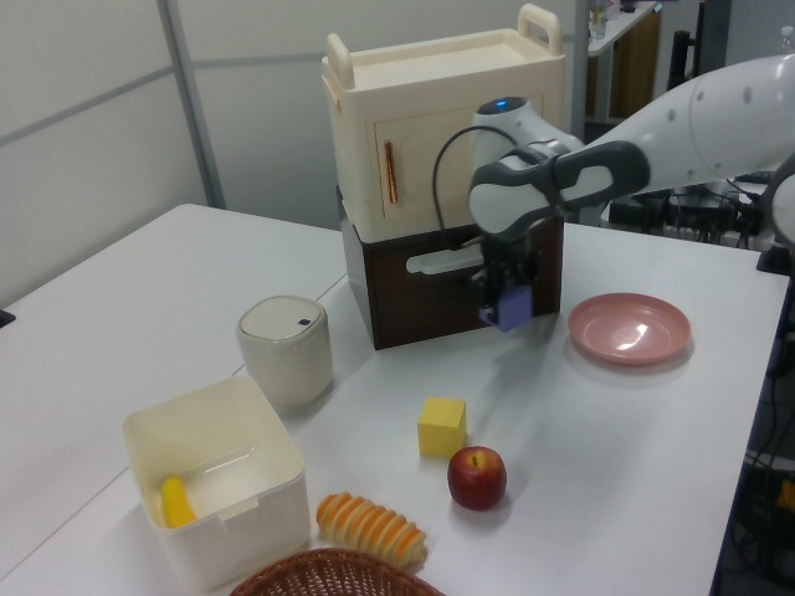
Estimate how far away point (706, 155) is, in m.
0.75
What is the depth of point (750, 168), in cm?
74.4
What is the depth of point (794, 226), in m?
0.64
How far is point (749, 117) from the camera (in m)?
0.70
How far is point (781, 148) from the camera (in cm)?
70.4
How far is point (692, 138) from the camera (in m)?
0.75
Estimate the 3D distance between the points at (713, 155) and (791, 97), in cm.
9.0
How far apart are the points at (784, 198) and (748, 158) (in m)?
0.10
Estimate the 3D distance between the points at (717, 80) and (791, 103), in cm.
8.2
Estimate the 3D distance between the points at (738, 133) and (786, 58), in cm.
7.6
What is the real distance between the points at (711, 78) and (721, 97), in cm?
3.4
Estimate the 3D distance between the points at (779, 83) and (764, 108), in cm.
2.4
